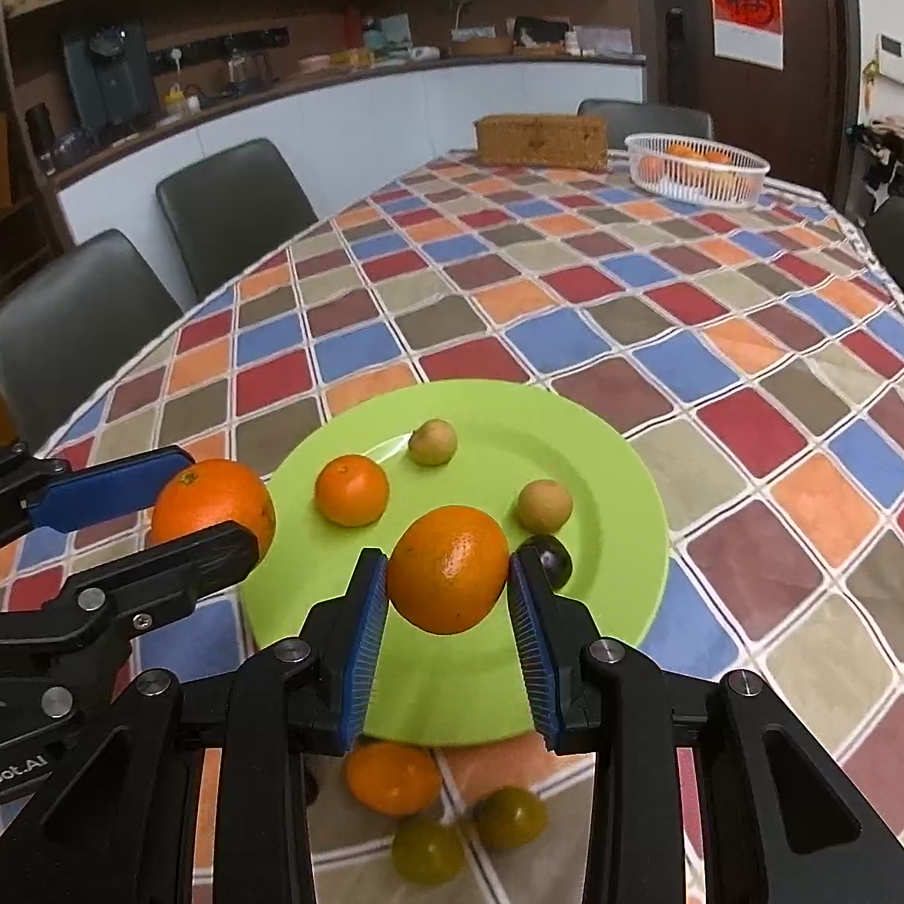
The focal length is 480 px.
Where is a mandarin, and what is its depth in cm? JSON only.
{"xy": [353, 490], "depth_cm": 24.2}
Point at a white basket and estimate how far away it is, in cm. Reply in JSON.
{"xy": [696, 166], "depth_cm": 57.5}
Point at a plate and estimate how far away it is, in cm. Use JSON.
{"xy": [603, 458], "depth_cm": 25.7}
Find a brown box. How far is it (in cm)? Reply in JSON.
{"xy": [542, 132], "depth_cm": 75.6}
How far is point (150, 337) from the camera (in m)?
0.747
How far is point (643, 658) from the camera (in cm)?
7.5
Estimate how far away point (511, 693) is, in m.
0.174
